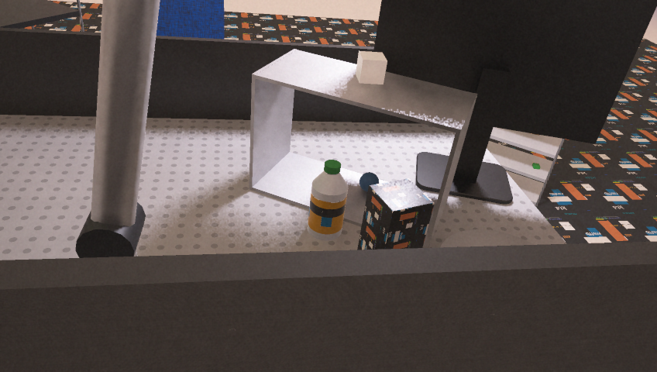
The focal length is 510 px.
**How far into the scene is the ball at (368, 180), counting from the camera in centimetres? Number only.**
107.9

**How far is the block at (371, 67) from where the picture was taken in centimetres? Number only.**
94.4

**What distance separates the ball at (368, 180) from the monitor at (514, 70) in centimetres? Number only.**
37.8

